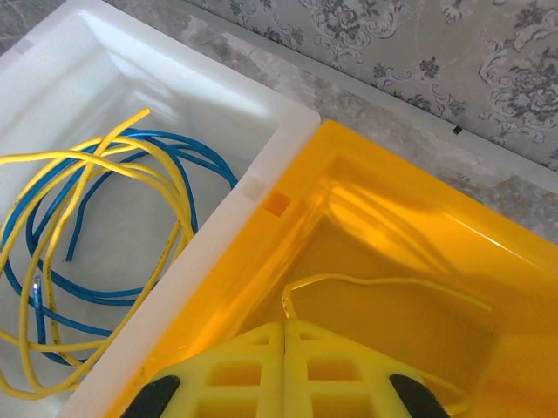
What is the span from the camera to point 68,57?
14.2cm

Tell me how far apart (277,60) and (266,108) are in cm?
12.3

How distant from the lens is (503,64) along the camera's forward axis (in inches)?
6.69

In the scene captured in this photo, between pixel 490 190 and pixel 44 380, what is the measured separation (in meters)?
0.244

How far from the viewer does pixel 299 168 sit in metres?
0.107

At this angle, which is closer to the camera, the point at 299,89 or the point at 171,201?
the point at 171,201

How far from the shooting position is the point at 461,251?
0.372 feet

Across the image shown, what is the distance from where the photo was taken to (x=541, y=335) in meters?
0.121

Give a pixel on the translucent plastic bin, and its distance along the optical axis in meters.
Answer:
[392,174], 0.104 meters

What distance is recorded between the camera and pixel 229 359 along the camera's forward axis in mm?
71

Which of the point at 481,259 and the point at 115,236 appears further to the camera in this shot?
the point at 115,236

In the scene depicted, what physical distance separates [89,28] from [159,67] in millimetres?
36

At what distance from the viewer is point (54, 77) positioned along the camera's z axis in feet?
0.466

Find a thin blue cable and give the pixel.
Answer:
(214, 158)

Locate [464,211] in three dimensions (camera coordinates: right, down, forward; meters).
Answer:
(0.054, 0.001, 0.100)

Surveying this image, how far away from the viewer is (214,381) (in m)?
0.069

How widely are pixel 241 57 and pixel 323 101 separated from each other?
65mm

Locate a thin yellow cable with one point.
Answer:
(112, 160)

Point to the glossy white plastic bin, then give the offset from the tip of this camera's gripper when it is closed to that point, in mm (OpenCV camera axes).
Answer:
[262,114], offset (-7, -68, 25)

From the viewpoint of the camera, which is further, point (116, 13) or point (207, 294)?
point (116, 13)

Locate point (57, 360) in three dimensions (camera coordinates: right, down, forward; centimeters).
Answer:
(-10.1, 6.8, 15.2)
